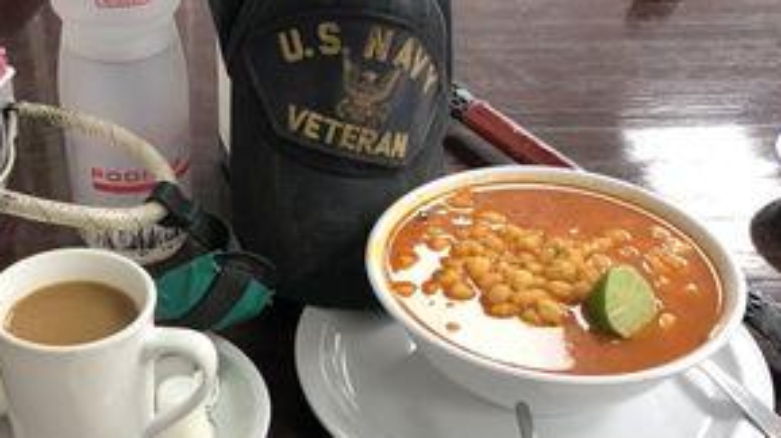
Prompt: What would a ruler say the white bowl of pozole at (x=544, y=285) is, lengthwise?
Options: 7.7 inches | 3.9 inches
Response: 7.7 inches

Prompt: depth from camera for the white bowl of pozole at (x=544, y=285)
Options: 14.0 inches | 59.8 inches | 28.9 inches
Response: 28.9 inches

